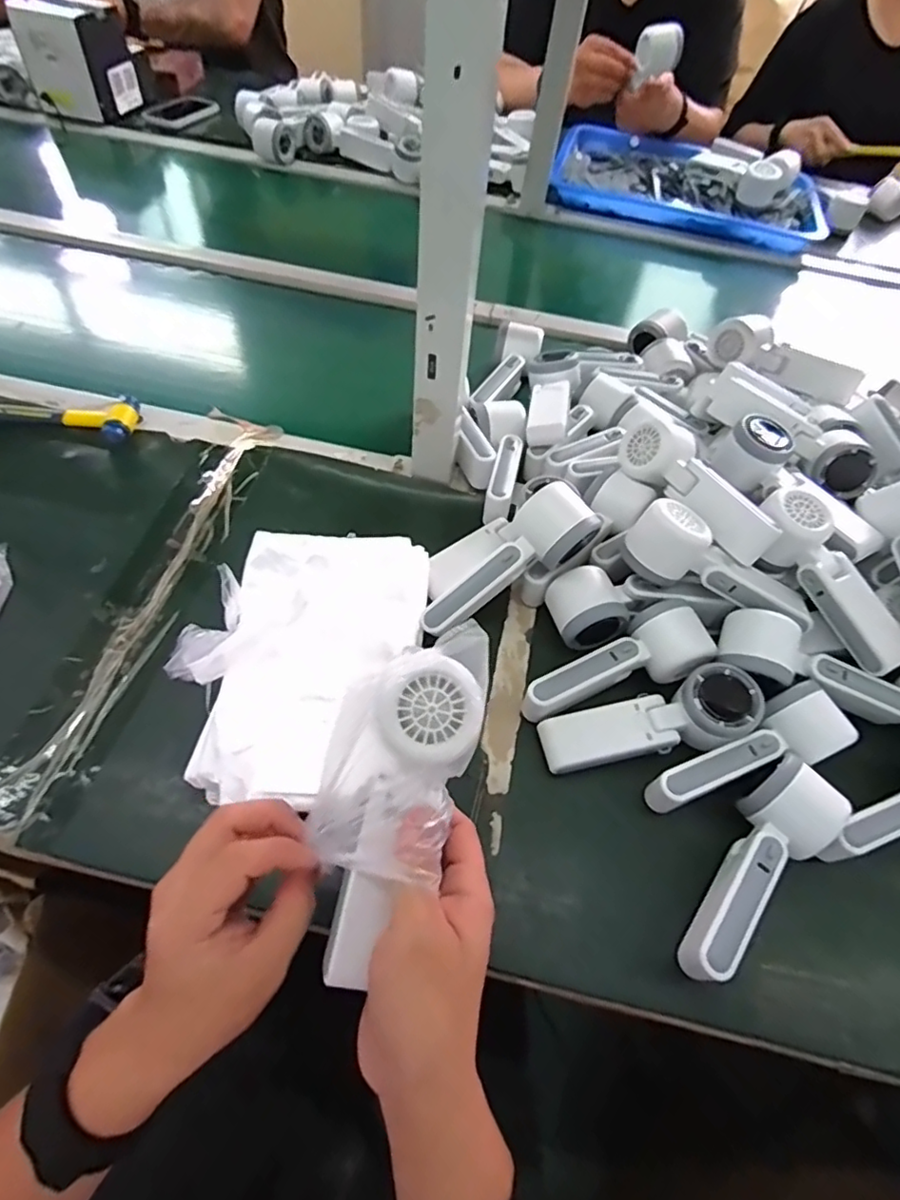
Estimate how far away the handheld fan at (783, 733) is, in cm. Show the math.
Edges: (646, 805), (838, 708)
True span ≈ 16.3 cm
Span in pixels = √((838 − 646)² + (805 − 708)²) = 215 px
Focal length ≈ 590 px
Depth = focal length × true span / span in pixels = 590 × 16.3 / 215 = 44.7 cm
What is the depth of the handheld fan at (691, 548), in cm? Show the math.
Edges: (649, 505), (805, 630)
True span ≈ 16.6 cm
Span in pixels = √((805 − 649)² + (630 − 505)²) = 200 px
Depth = focal length × true span / span in pixels = 590 × 16.6 / 200 = 49.0 cm
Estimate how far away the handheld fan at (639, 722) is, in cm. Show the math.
Edges: (545, 763), (761, 689)
True span ≈ 17.6 cm
Span in pixels = √((761 − 545)² + (763 − 689)²) = 228 px
Depth = focal length × true span / span in pixels = 590 × 17.6 / 228 = 45.5 cm
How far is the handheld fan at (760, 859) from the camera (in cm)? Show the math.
Edges: (822, 777), (679, 967)
True span ≈ 16.5 cm
Span in pixels = √((822 − 679)² + (967 − 777)²) = 238 px
Depth = focal length × true span / span in pixels = 590 × 16.5 / 238 = 40.9 cm
